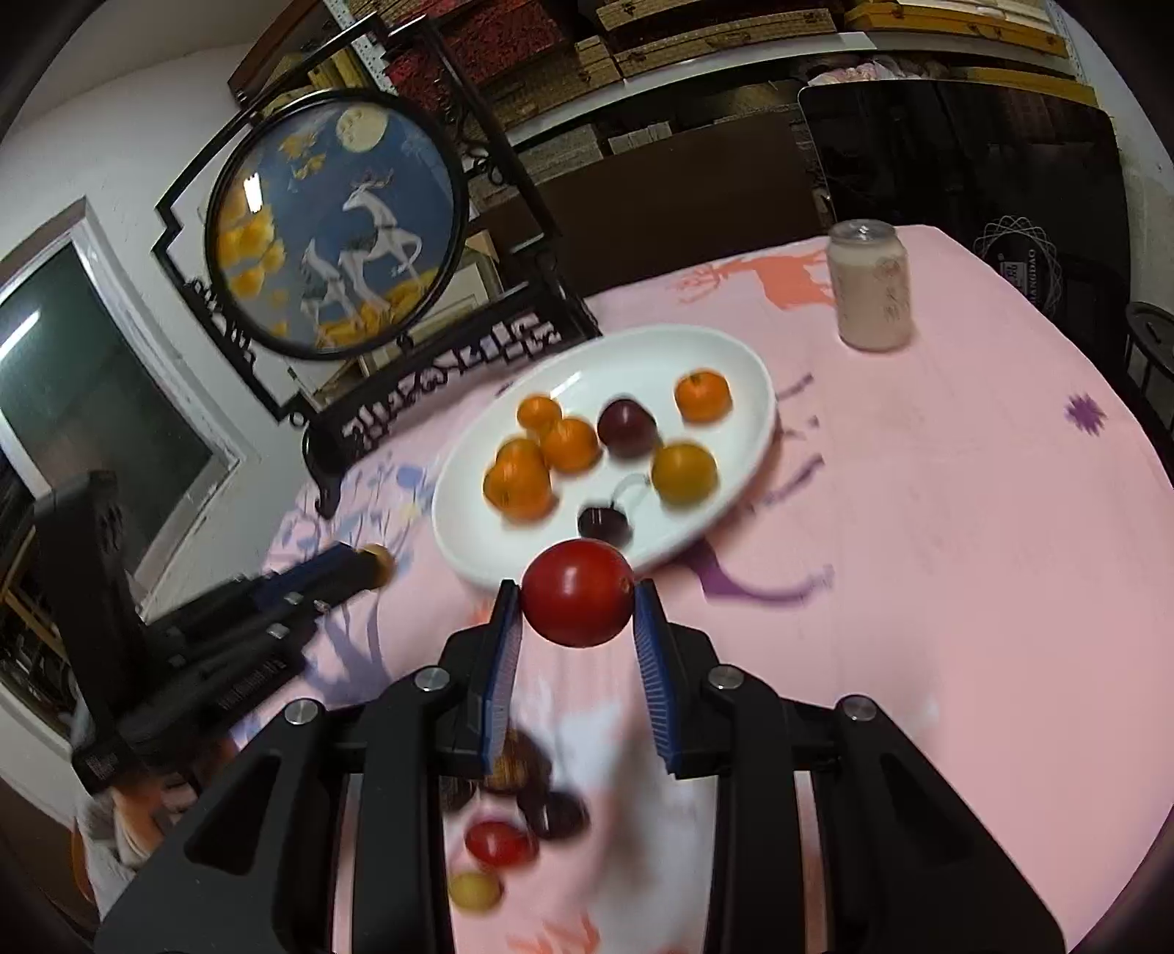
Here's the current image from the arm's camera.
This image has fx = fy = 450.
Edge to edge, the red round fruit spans 1.2 inches.
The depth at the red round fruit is 4.5 inches.
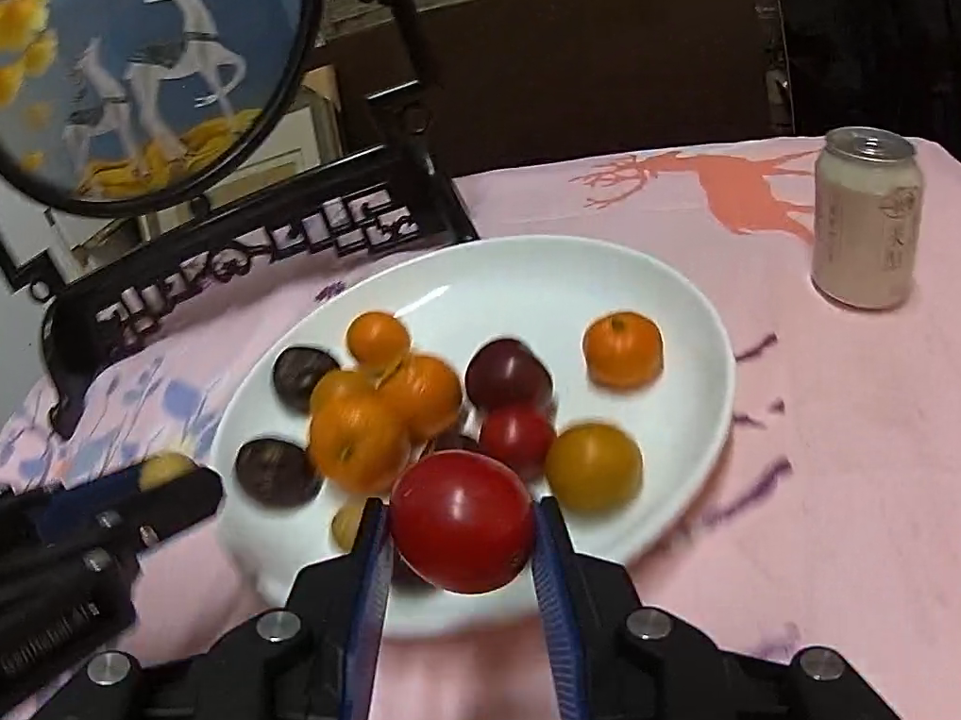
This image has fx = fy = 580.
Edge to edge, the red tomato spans 1.1 inches.
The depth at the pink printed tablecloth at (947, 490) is 6.9 inches.
